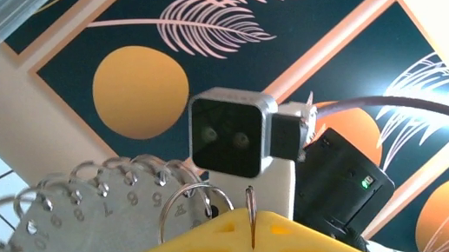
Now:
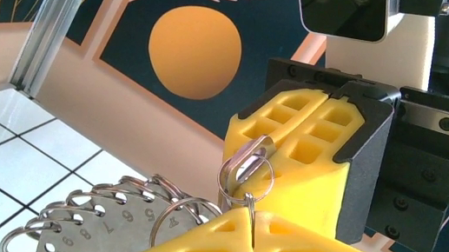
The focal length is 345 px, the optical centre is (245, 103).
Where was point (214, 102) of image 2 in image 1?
[148, 144]
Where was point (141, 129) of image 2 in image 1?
[60, 156]
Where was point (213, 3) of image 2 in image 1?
[171, 50]
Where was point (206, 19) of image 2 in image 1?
[160, 64]
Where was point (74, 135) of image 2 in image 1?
out of view
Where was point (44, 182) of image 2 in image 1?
out of view
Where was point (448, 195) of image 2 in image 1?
moved
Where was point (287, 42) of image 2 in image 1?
hidden
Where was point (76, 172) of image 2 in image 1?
out of view
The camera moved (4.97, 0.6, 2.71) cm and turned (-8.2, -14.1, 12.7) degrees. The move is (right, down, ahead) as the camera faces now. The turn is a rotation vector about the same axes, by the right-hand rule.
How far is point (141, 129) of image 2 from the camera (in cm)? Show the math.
In image 1: (60, 156)
Lens distortion: small
Corrected for the turn = (60, 156) rotated by (8.2, 14.1, -12.7) degrees = (169, 130)
Shift in x = 169 - 141 = 28 px
Pixels from centre = 169 - 245 = -76 px
Depth = (focal length × move right - pixels from centre × move ahead) / shift = (345 × 4.97 - (-76) × 2.71) / 28 = (1714.65 - (-205.96)) / 28 = 1920.61 / 28 = 68.6 cm
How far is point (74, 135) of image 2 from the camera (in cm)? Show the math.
In image 1: out of view, so can't triangulate
Depth ≈ 60.8 cm
